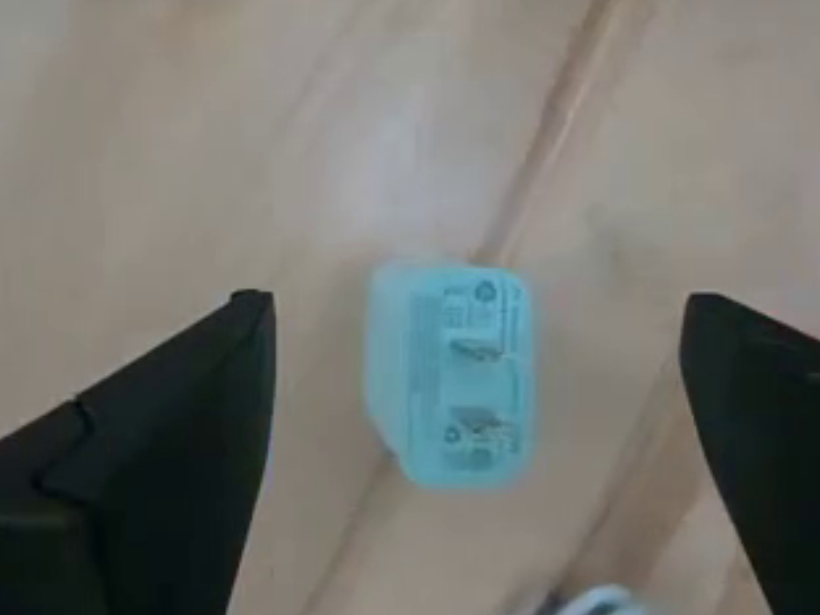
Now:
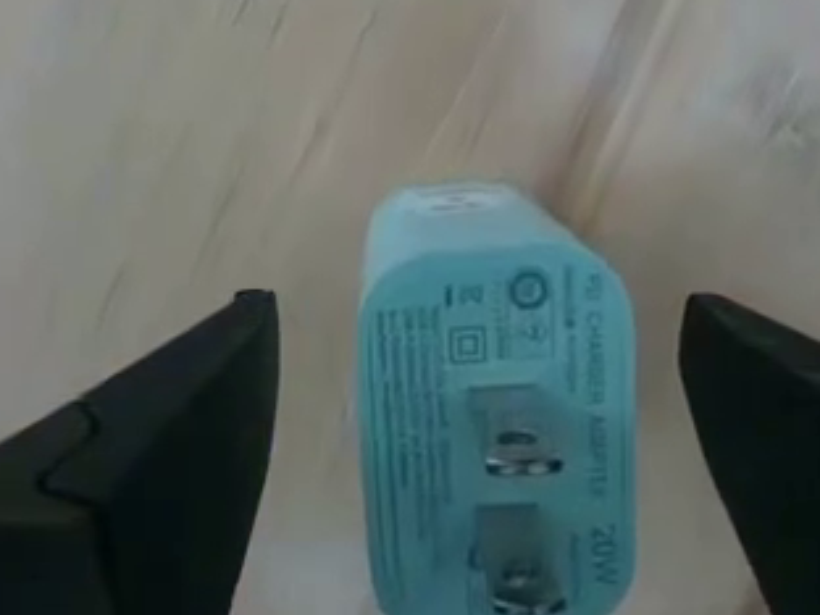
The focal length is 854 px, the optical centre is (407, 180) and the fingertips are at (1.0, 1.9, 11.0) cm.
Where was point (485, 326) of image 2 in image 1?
[463, 308]
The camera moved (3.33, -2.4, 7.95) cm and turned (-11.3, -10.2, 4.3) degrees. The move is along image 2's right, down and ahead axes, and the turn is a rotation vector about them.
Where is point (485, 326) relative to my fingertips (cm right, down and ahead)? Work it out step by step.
In image 1: (463, 308)
Lens distortion: small
Corrected for the turn = (463, 308) rotated by (11.3, 10.2, -4.3) degrees = (622, 129)
Parallax in y = 129 - 326 = -197 px
Pixels from centre = 129 - 180 = -51 px
Depth = (focal length * move down - pixels from centre * move ahead) / parallax = (854 * (-2.4) - (-51) * 7.95) / (-197) = (-2049.6 - (-405.45)) / (-197) = -1644.15 / (-197) = 8.3 cm
Right of the camera = (x - centre x) * depth / focal length = (485 - 407) * 8.3 / 854 = 0.8 cm
Down from the camera = (y - centre y) * depth / focal length = (326 - 180) * 8.3 / 854 = 1.4 cm
Offset = (right, down, depth) - fingertips = (0.8, 1.4, 8.3) - (1.0, 1.9, 11.0) = (-0.2, -0.5, -2.7) cm
If I closed now, would that point be between the fingertips? maybe
